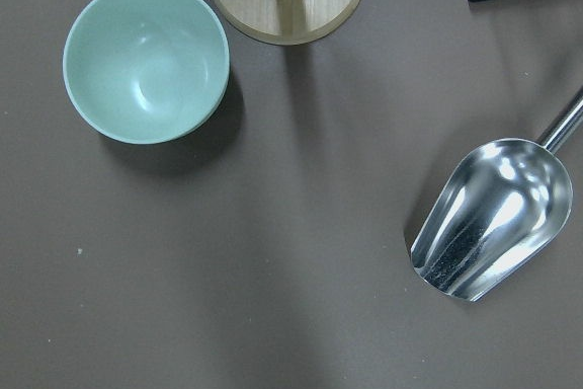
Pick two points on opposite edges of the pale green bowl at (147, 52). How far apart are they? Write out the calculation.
Physical span ≈ 13.4 cm
Opposite edges: (63, 61), (229, 61)
Apparent span = 229 − 63 = 166 px
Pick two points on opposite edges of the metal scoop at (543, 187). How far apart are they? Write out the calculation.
Physical span ≈ 8.3 cm
Opposite edges: (496, 140), (569, 213)
Apparent span = √((569 − 496)² + (213 − 140)²) = 103 px
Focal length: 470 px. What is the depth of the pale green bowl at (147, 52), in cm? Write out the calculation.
Distance from the camera = focal length × physical span / apparent span = 470 × 13.4 / 166 = 37.9 cm
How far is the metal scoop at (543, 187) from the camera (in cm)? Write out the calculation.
Distance from the camera = focal length × physical span / apparent span = 470 × 8.3 / 103 = 37.9 cm
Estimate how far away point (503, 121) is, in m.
0.425
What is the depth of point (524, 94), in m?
0.426
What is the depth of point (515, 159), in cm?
39.0
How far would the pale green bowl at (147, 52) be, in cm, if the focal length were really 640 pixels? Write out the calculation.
Distance from the camera = focal length × physical span / apparent span = 640 × 13.4 / 166 = 51.7 cm
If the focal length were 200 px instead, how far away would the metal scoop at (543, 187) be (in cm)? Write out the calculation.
Distance from the camera = focal length × physical span / apparent span = 200 × 8.3 / 103 = 16.1 cm
